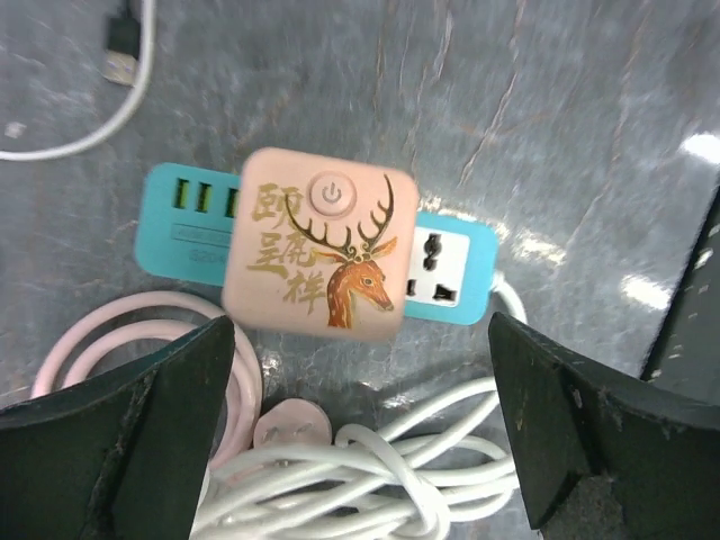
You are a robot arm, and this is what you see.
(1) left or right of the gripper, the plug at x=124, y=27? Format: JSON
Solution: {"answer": "left"}
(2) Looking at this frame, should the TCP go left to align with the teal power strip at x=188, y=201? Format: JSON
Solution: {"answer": true}
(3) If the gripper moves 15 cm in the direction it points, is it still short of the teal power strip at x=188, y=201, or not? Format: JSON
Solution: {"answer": false}
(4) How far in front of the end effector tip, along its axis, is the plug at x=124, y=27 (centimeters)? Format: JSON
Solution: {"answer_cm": 13}
